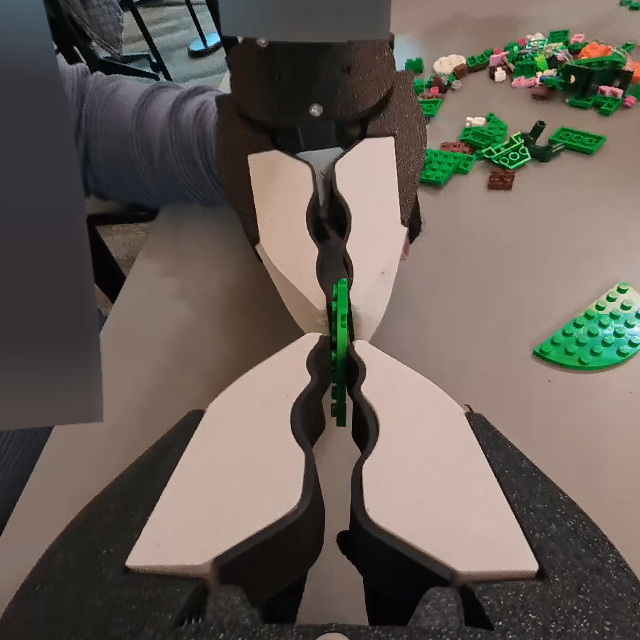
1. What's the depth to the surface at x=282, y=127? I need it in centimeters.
approx. 19.3 cm
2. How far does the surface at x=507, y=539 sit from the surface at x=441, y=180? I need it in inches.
approx. 10.9 in
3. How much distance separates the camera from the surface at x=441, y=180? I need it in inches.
approx. 11.8 in
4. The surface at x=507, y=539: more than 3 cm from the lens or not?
yes
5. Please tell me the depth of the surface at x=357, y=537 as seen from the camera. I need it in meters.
approx. 0.067 m
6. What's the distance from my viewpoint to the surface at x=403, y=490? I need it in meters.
approx. 0.071 m
